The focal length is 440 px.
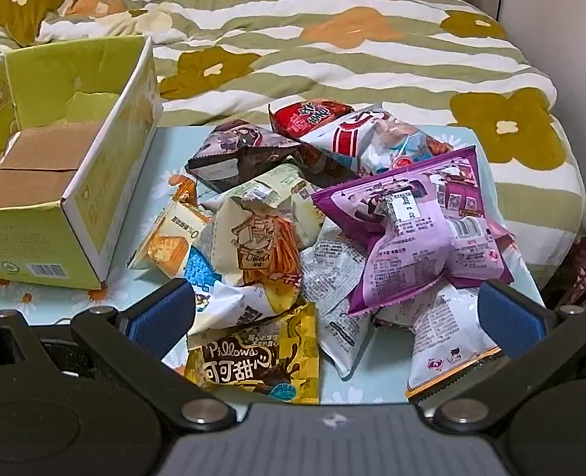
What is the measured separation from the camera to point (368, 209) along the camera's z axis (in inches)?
12.60

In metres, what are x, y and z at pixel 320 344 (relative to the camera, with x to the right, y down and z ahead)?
(0.021, 0.086, 0.349)

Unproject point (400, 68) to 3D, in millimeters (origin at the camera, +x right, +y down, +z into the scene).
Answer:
(259, -407, 991)

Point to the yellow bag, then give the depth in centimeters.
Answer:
(256, 362), 32.4 centimeters

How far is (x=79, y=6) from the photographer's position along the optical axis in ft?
3.822

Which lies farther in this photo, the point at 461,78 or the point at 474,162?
the point at 461,78

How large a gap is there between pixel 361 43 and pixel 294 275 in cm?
91.1

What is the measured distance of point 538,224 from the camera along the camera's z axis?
71.5cm

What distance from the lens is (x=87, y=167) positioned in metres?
0.354

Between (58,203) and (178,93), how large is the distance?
0.722 metres

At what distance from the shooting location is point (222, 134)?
446mm

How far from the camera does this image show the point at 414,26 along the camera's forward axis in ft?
3.642

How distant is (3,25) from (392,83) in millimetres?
1210

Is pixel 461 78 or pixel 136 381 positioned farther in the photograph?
pixel 461 78

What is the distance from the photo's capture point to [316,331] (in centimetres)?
34.8

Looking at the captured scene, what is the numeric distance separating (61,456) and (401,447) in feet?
0.146

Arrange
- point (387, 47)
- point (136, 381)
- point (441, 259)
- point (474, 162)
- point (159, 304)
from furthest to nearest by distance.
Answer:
point (387, 47) > point (474, 162) > point (441, 259) > point (159, 304) > point (136, 381)

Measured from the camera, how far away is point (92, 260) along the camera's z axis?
38.6 cm
